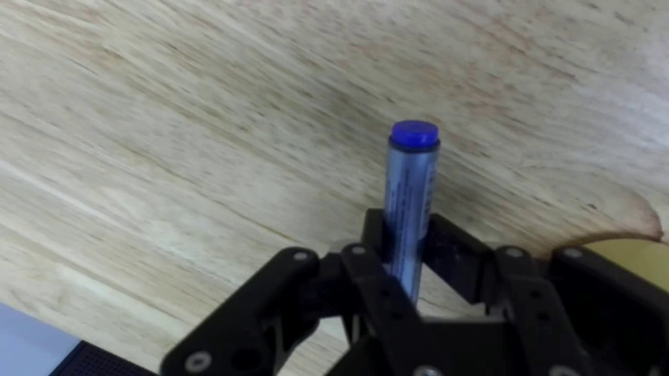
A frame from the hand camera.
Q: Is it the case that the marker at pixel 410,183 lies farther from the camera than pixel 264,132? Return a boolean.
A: false
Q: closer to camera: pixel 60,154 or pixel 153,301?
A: pixel 60,154
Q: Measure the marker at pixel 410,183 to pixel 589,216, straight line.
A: around 10.4 centimeters
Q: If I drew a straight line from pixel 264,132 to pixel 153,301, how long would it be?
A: around 15.3 centimeters
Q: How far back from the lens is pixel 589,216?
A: around 18.1 centimeters
